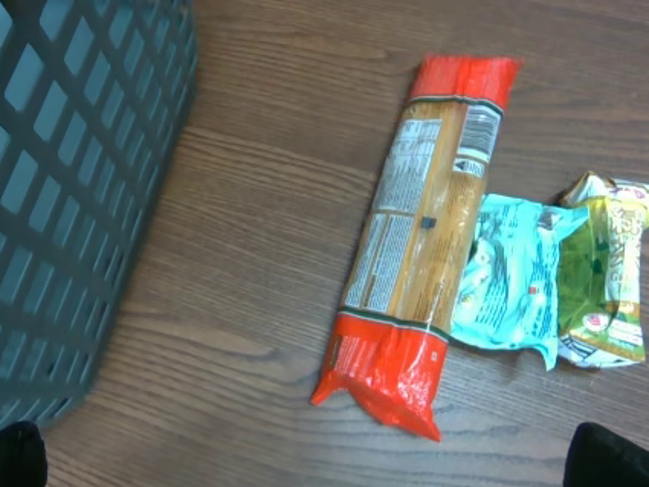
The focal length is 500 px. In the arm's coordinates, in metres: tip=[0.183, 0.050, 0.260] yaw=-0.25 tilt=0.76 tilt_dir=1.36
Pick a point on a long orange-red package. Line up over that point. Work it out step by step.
Long orange-red package: at (388, 344)
Where the gripper would land: (308, 437)
Offset right in the image ≈ 0.053 m
Offset up in the image ≈ 0.060 m
Image right, in the arm's axes = (cos(yaw), sin(yaw)) = (cos(-0.25), sin(-0.25)) = (0.969, -0.247)
Image up, in the arm's axes = (-sin(yaw), cos(yaw)) = (0.247, 0.969)
Move = offset right · image right + offset up · image up = 0.053 · (0.969, -0.247) + 0.060 · (0.247, 0.969) = (0.066, 0.045) m
Target = tip + move = (0.183, 0.050) + (0.066, 0.045) = (0.249, 0.095) m
Distance to move = √(0.066² + 0.045²) = 0.080 m
Already lined up (within 0.02 m)? 0.080 ≥ 0.02, so no
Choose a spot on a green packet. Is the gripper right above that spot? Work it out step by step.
Green packet: at (602, 338)
Where the gripper would land: (308, 437)
Offset right in the image ≈ 0.187 m
Offset up in the image ≈ 0.062 m
Image right, in the arm's axes = (cos(yaw), sin(yaw)) = (cos(-0.25), sin(-0.25)) = (0.969, -0.247)
Image up, in the arm's axes = (-sin(yaw), cos(yaw)) = (0.247, 0.969)
Move = offset right · image right + offset up · image up = 0.187 · (0.969, -0.247) + 0.062 · (0.247, 0.969) = (0.197, 0.014) m
Target = tip + move = (0.183, 0.050) + (0.197, 0.014) = (0.380, 0.064) m
Distance to move = √(0.197² + 0.014²) = 0.197 m
Lined up (within 0.02 m)? 0.197 ≥ 0.02, so no
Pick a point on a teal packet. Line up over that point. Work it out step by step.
Teal packet: at (506, 303)
Where the gripper would land: (308, 437)
Offset right in the image ≈ 0.135 m
Offset up in the image ≈ 0.089 m
Image right, in the arm's axes = (cos(yaw), sin(yaw)) = (cos(-0.25), sin(-0.25)) = (0.969, -0.247)
Image up, in the arm's axes = (-sin(yaw), cos(yaw)) = (0.247, 0.969)
Move = offset right · image right + offset up · image up = 0.135 · (0.969, -0.247) + 0.089 · (0.247, 0.969) = (0.153, 0.053) m
Target = tip + move = (0.183, 0.050) + (0.153, 0.053) = (0.336, 0.103) m
Distance to move = √(0.153² + 0.053²) = 0.162 m
Already lined up (within 0.02 m)? 0.162 ≥ 0.02, so no
